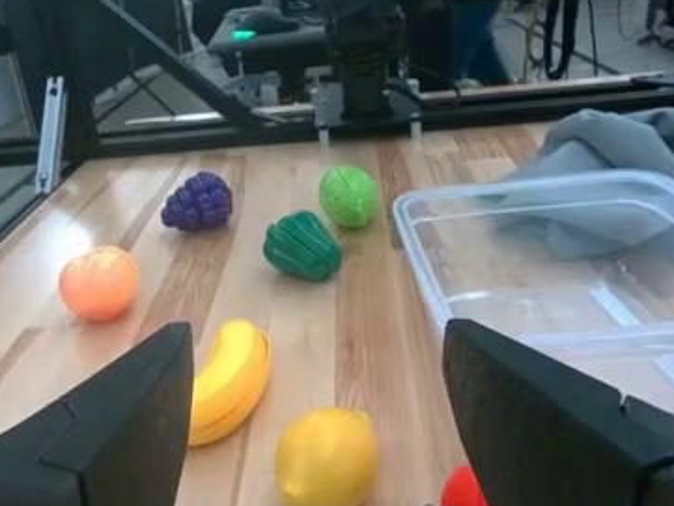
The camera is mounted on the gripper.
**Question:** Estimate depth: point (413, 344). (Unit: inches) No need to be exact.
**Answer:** 15 inches or so.

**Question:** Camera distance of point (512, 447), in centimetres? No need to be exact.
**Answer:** Roughly 9 centimetres from the viewpoint.

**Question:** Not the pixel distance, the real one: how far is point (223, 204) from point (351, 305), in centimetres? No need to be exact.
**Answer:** Roughly 17 centimetres.

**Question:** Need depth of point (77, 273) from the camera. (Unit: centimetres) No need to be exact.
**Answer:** 40 centimetres or so.

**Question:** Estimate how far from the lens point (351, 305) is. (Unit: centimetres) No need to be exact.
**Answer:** Roughly 42 centimetres.

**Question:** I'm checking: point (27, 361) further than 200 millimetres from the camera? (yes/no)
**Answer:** Yes

